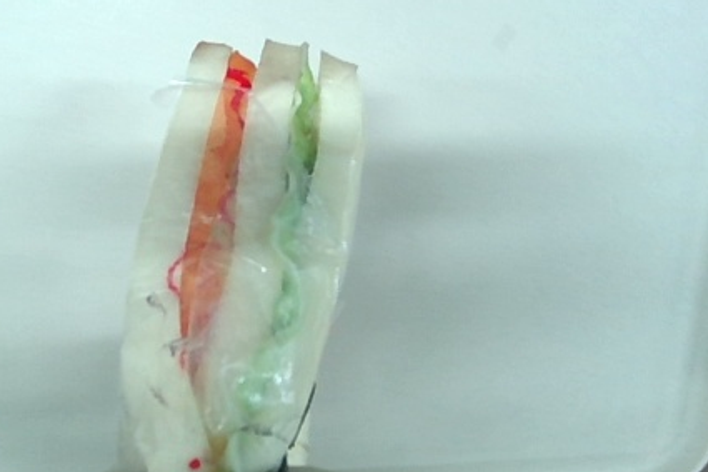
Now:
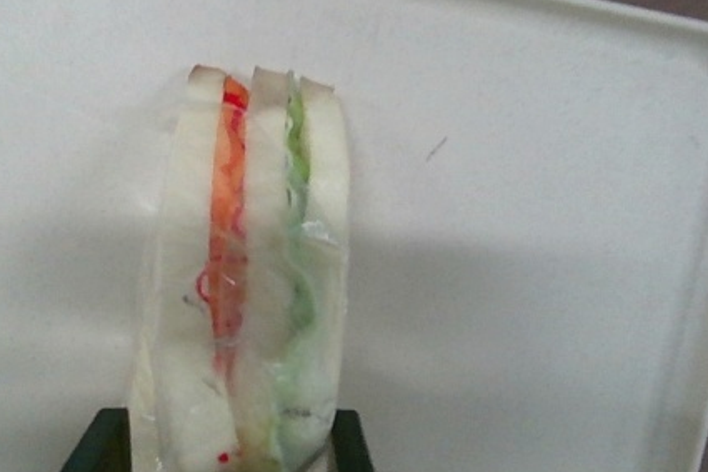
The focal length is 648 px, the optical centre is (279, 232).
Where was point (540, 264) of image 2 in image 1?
[601, 125]
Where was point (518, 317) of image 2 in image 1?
[586, 174]
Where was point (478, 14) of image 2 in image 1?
out of view
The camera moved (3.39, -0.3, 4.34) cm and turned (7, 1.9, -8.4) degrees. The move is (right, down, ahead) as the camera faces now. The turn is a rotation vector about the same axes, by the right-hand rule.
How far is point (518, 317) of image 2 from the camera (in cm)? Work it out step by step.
Same point in image 1: (586, 174)
Lens distortion: small
Corrected for the turn = (586, 174) rotated by (-7, -1.9, 8.4) degrees = (560, 297)
Shift in x = 560 − 518 = 42 px
Pixels from centre = 560 − 279 = 281 px
Depth = (focal length × move right − pixels from centre × move ahead) ÷ shift = (648 × 3.39 − 281 × 4.34) ÷ 42 = (2196.72 − 1219.54) ÷ 42 = 977.18 ÷ 42 = 23.3 cm
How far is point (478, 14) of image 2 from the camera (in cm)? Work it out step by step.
Same point in image 1: out of view, so can't triangulate
Depth ≈ 21.2 cm
